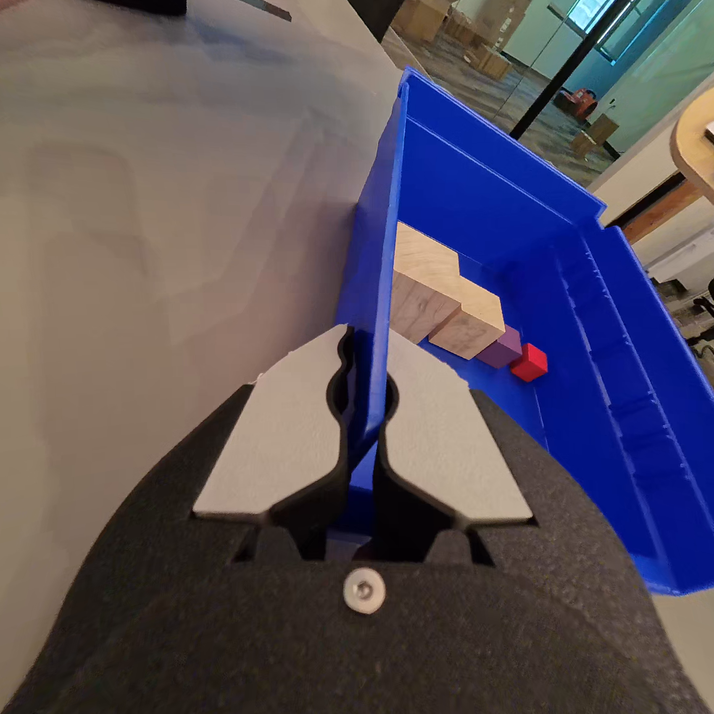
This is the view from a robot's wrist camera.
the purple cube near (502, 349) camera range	26 cm
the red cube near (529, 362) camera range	27 cm
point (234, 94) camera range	31 cm
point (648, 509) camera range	20 cm
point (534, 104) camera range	147 cm
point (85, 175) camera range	20 cm
